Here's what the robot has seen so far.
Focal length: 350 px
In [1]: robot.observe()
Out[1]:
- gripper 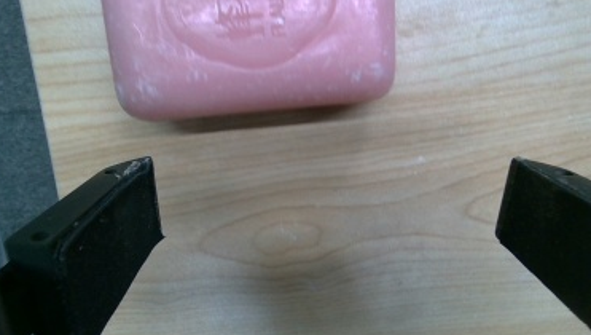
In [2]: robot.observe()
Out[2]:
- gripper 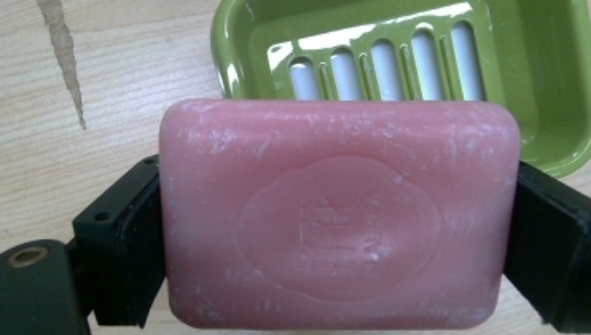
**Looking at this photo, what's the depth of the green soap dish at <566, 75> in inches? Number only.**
5.0

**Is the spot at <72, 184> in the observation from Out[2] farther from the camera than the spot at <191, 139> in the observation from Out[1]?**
yes

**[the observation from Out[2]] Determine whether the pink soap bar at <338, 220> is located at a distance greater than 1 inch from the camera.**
yes

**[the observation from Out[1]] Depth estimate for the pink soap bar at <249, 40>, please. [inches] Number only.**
3.4

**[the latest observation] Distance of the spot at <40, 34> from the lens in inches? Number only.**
5.6

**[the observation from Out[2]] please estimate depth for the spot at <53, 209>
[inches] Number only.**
5.8

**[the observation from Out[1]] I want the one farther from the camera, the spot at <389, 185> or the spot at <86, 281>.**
spot at <389, 185>

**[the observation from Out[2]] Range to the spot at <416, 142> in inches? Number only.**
2.8

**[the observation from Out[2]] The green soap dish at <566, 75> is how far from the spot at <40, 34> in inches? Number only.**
8.3

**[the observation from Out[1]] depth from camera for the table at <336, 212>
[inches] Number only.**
4.9

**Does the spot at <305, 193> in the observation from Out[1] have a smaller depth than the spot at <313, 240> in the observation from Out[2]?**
no

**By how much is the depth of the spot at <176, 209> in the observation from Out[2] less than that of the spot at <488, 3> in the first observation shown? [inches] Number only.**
1.6

